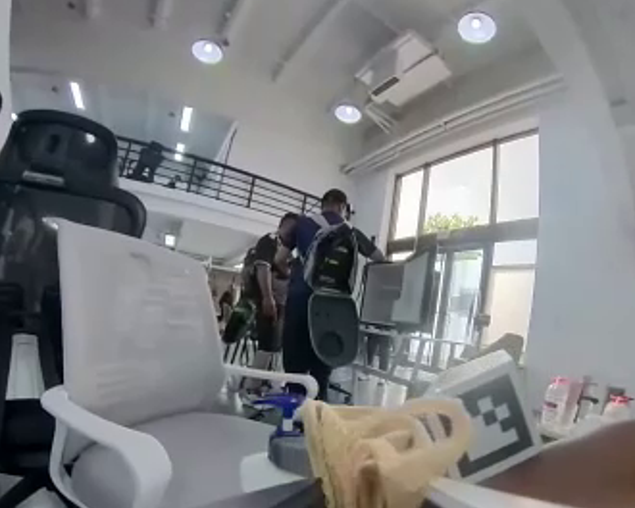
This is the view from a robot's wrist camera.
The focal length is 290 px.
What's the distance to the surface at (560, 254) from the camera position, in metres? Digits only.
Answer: 3.05
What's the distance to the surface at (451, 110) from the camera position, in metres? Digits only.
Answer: 4.90
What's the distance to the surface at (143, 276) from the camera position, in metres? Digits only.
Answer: 0.68
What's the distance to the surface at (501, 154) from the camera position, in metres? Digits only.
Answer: 4.59
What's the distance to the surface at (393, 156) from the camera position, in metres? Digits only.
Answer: 6.18
